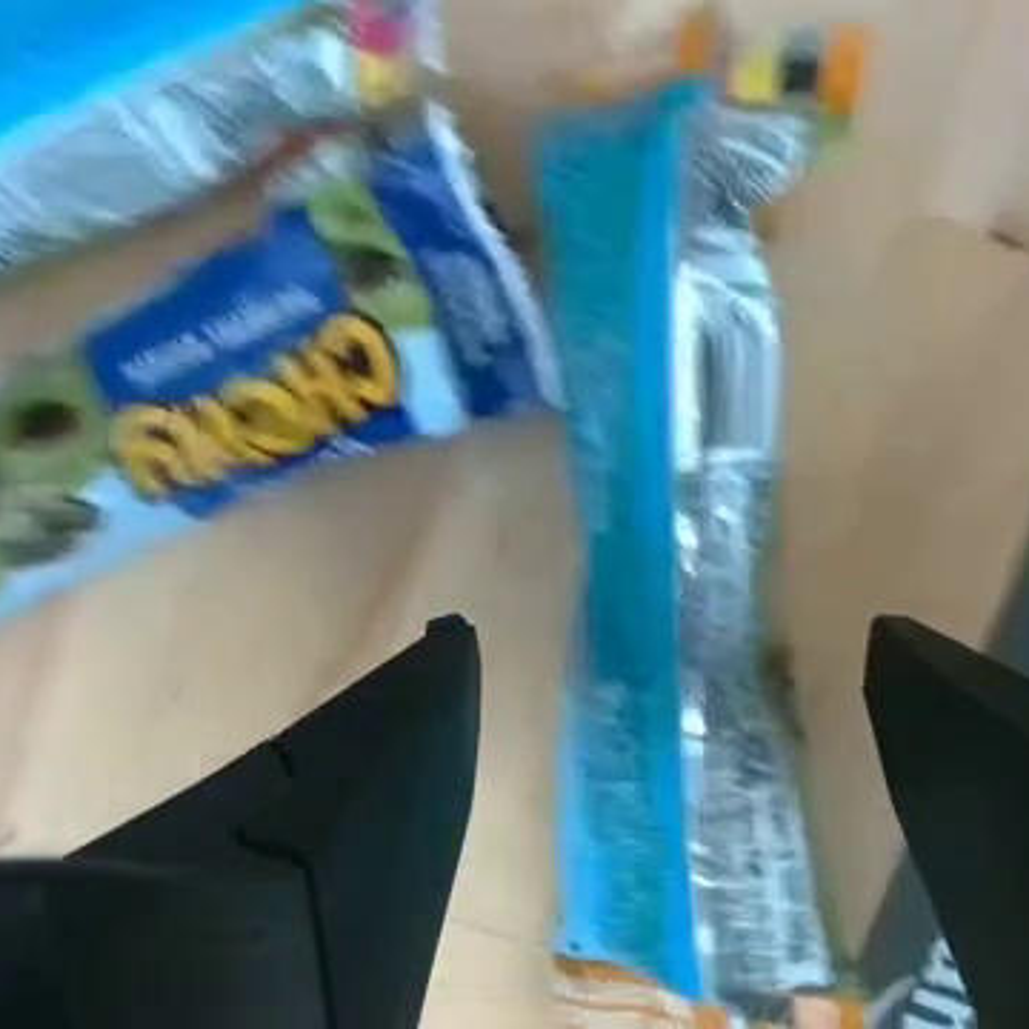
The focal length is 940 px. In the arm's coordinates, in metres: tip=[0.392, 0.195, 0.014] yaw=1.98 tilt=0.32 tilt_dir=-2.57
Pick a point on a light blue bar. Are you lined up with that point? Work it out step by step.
Light blue bar: at (655, 544)
Where the gripper would land: (697, 666)
Gap right in the picture: about -0.005 m
Gap up in the picture: about 0.014 m
Picture right, in the arm's axes = (cos(yaw), sin(yaw)) = (cos(1.98), sin(1.98)) = (-0.398, 0.917)
Picture up, in the arm's axes = (-sin(yaw), cos(yaw)) = (-0.917, -0.398)
Move = gap right * picture right + gap up * picture up = -0.005 * (-0.398, 0.917) + 0.014 * (-0.917, -0.398) = (-0.011, -0.010) m
Target = tip + move = (0.392, 0.195) + (-0.011, -0.010) = (0.381, 0.185) m
Length of the move = sqrt((-0.011)^2 + (-0.010)^2) = 0.015 m
Lined up (within 0.02 m)? 0.015 < 0.02, so yes
